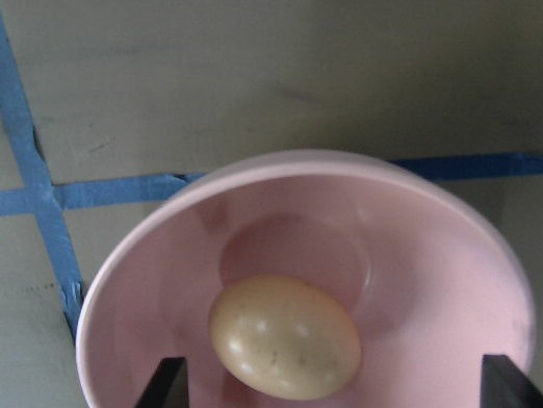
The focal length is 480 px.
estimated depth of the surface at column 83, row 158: 172 mm
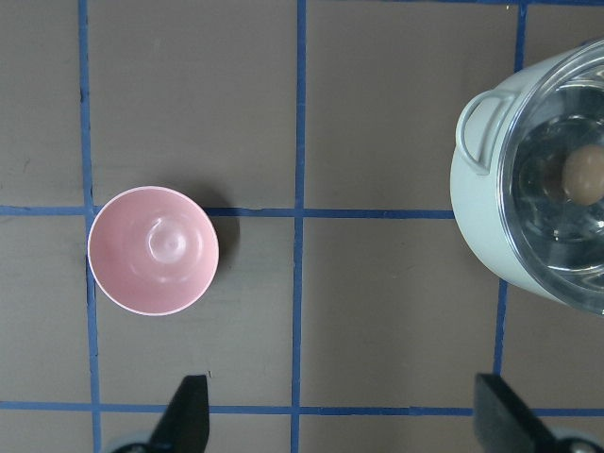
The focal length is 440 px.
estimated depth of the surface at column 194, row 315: 512 mm
